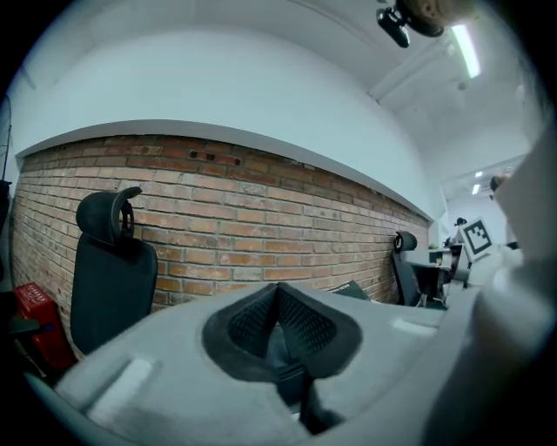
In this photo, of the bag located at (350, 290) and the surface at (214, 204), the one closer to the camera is the bag located at (350, 290).
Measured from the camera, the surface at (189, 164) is 44.9 cm away.
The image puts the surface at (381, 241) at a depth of 83.5 cm.
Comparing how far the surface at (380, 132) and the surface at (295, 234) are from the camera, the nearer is the surface at (295, 234).
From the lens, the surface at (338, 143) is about 56.9 cm away.
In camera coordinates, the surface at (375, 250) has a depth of 79.3 cm.
